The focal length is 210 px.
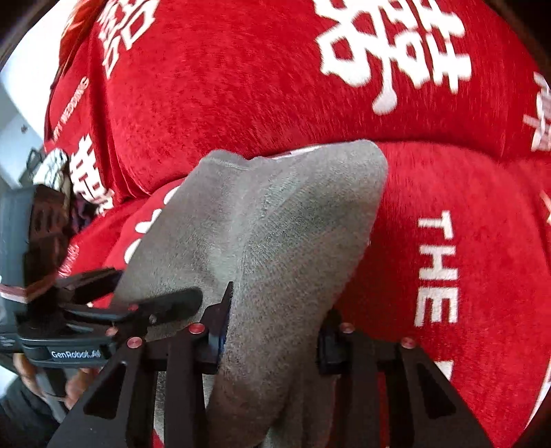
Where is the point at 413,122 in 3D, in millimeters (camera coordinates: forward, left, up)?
(180, -169, 133)

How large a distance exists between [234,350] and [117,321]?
0.236 feet

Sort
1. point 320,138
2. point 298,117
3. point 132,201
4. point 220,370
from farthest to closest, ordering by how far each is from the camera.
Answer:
1. point 132,201
2. point 320,138
3. point 298,117
4. point 220,370

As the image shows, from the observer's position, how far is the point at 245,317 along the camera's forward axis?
8.3cm

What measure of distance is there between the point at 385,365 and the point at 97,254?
1.987ft

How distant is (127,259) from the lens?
11.45 inches

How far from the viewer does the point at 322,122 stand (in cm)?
22.5

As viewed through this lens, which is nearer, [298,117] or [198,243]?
[198,243]

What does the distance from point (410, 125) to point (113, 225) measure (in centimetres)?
66.1

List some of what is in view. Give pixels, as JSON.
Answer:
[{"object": "garment", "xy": [276, 224]}]

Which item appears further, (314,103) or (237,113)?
(237,113)

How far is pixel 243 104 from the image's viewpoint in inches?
8.87

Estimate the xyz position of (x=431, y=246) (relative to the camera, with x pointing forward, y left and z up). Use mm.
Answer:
(128, -124, -9)

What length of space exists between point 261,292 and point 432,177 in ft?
0.688

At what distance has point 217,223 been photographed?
0.181 meters

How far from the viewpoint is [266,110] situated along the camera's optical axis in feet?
0.740

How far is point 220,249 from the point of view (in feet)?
0.532

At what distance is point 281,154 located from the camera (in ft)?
0.968
